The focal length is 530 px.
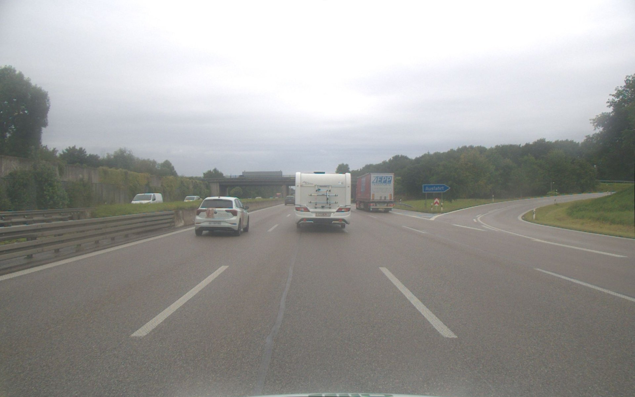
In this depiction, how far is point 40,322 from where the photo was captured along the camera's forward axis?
21.2 feet

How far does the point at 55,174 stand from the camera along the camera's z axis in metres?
68.4

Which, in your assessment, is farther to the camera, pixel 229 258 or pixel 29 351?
pixel 229 258

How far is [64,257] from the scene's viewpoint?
13.1 meters

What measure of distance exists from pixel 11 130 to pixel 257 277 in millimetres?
68277

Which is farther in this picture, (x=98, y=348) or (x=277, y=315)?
(x=277, y=315)

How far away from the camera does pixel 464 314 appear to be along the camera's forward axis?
716cm

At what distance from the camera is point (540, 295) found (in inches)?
338

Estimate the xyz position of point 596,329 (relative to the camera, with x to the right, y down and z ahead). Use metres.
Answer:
(3.25, 1.52, 6.34)

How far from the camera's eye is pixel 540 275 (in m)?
11.0

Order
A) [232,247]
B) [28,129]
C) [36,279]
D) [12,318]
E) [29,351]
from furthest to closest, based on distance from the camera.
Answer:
1. [28,129]
2. [232,247]
3. [36,279]
4. [12,318]
5. [29,351]

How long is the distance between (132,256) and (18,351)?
8.44 metres

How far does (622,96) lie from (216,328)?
68.9 m

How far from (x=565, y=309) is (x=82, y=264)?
9.77 m

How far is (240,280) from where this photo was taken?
9903mm

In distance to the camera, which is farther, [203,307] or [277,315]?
[203,307]

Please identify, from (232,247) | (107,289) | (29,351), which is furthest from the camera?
(232,247)

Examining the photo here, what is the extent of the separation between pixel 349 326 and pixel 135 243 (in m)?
12.1

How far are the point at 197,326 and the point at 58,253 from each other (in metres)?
9.50

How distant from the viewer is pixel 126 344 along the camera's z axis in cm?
551

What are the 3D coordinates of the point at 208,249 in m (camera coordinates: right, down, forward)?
(-3.29, 1.48, 15.33)

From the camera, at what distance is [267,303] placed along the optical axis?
788 centimetres

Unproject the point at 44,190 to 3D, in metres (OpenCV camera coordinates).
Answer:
(-33.19, -0.54, 63.78)
